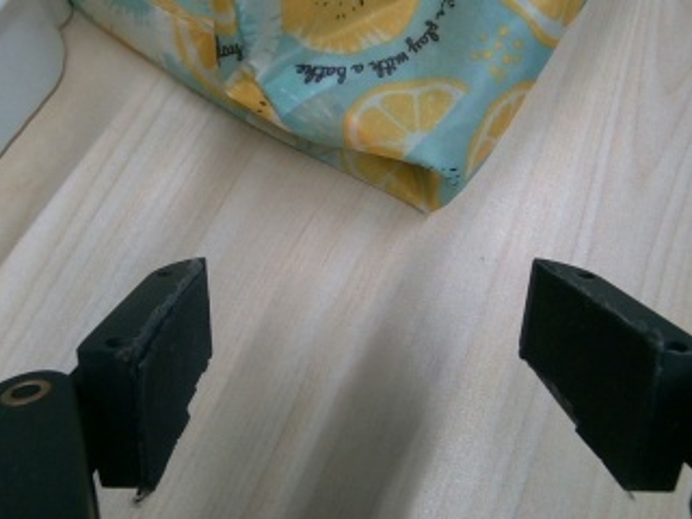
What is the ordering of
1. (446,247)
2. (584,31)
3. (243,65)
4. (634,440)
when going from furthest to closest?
(584,31) → (446,247) → (243,65) → (634,440)

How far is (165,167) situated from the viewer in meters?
0.139

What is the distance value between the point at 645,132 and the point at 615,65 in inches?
1.11

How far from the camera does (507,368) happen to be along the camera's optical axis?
13.6 cm

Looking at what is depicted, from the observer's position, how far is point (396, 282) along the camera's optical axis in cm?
13.9

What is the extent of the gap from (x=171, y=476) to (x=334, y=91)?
4.14 inches

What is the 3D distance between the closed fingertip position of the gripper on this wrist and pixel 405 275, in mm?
29

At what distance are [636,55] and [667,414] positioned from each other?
0.525 ft

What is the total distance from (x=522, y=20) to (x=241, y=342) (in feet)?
0.361

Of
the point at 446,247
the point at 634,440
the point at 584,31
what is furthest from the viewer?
the point at 584,31

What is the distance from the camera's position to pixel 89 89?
142mm

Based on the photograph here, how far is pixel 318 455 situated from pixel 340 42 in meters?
0.107

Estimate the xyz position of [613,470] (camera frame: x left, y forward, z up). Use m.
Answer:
(-0.042, 0.075, -0.033)

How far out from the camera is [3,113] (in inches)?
4.85

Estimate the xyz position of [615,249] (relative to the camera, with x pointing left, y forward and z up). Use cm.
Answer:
(-8.6, 15.3, 0.3)

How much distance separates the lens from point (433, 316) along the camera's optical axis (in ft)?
0.452

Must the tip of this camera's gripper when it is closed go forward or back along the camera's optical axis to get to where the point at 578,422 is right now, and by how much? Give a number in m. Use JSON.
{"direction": "back", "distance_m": 0.030}

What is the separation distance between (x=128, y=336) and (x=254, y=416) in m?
0.066

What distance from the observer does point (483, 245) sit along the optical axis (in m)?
0.146

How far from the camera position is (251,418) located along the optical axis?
0.123 m

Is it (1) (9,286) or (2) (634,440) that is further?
(1) (9,286)

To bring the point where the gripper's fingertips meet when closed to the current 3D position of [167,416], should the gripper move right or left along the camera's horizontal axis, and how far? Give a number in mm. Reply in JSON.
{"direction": "left", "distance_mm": 33}

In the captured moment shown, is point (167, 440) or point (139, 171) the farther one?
point (139, 171)

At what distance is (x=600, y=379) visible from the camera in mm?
78

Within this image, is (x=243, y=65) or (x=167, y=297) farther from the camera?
(x=243, y=65)

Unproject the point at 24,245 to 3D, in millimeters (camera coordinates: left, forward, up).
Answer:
(89, 126, 4)

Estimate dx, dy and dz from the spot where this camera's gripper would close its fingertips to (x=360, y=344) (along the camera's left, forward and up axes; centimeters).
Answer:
(0.1, 1.9, -1.6)
